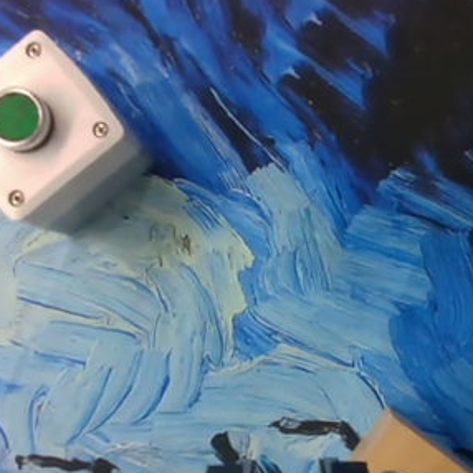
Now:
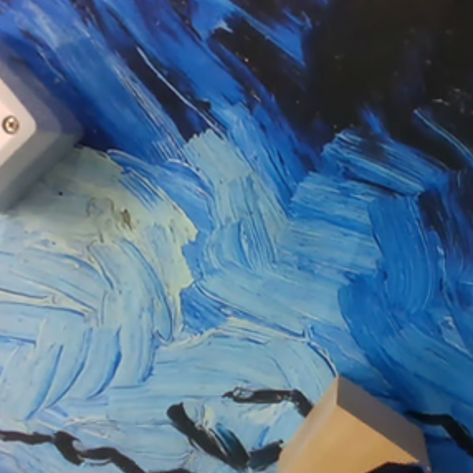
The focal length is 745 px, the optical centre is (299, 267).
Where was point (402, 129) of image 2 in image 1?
[454, 169]
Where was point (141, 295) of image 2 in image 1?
[194, 319]
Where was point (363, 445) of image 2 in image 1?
[420, 462]
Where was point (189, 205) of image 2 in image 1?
[248, 233]
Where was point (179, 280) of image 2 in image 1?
[233, 305]
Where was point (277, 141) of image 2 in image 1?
[335, 176]
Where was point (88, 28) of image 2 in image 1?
[167, 70]
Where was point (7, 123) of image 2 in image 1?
[97, 128]
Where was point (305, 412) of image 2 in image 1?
[352, 446]
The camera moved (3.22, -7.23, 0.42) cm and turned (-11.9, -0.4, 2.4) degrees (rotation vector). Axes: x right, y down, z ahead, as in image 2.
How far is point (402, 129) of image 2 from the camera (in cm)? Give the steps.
Same point in image 1: (454, 169)
Lens distortion: small
Corrected for the turn = (454, 169) rotated by (11.9, 0.4, -2.4) degrees = (460, -3)
Shift in y = -3 - 129 = -132 px
Pixels from centre = -3 - 267 = -270 px
Depth = (focal length * move down - pixels from centre * move ahead) / shift = (745 * (-7.23) - (-270) * 0.42) / (-132) = (-5386.35 - (-113.4)) / (-132) = -5272.95 / (-132) = 39.9 cm
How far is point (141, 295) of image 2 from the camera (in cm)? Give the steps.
Same point in image 1: (194, 319)
Lens distortion: small
Corrected for the turn = (194, 319) rotated by (11.9, 0.4, -2.4) degrees = (198, 168)
Shift in y = 168 - 295 = -127 px
Pixels from centre = 168 - 267 = -99 px
Depth = (focal length * move down - pixels from centre * move ahead) / shift = (745 * (-7.23) - (-99) * 0.42) / (-127) = (-5386.35 - (-41.58)) / (-127) = -5344.77 / (-127) = 42.1 cm
